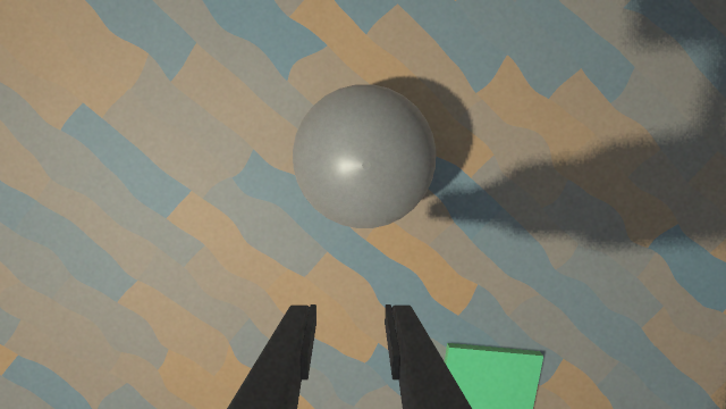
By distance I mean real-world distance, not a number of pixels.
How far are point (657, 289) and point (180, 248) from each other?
277 millimetres

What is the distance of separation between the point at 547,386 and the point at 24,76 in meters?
0.342

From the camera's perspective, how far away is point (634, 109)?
0.788ft

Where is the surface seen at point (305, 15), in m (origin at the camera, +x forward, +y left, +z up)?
(0.227, 0.029, 0.097)

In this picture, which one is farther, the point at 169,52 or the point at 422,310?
the point at 422,310

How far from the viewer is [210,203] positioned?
24.5 cm

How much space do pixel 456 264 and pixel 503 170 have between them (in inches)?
2.31

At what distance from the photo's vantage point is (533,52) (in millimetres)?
233

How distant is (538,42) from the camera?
23.2 cm

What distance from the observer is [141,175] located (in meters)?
0.241

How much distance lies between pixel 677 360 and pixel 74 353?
0.361m

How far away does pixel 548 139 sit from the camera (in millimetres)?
242

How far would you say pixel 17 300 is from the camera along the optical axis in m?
0.254

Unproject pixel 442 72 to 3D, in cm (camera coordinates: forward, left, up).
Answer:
(23.4, -4.2, 7.0)

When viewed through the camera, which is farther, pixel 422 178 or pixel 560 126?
pixel 560 126

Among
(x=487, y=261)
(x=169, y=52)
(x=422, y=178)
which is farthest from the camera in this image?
(x=487, y=261)

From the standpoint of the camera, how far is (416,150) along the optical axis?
0.601 ft
